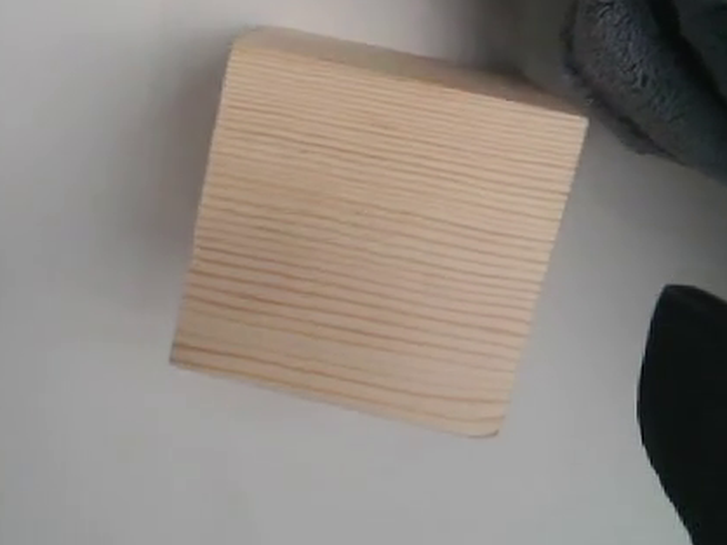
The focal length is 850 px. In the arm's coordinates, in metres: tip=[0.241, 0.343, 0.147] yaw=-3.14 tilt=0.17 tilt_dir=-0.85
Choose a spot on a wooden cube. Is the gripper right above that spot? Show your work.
Wooden cube: at (380, 227)
Where the gripper would land: (319, 227)
Gap right in the image: about 0.013 m
Gap up in the image: about 0.001 m
Image right, in the arm's axes = (cos(yaw), sin(yaw)) = (cos(-3.14), sin(-3.14)) = (-1.000, -0.002)
Image up, in the arm's axes = (-sin(yaw), cos(yaw)) = (0.002, -1.000)
Move = gap right * image right + gap up * image up = 0.013 * (-1.000, -0.002) + 0.001 * (0.002, -1.000) = (-0.013, -0.001) m
Target = tip + move = (0.241, 0.343) + (-0.013, -0.001) = (0.228, 0.342) m
Length of the move = sqrt((-0.013)^2 + (-0.001)^2) = 0.013 m
Lined up (within 0.02 m)? 0.013 < 0.02, so yes
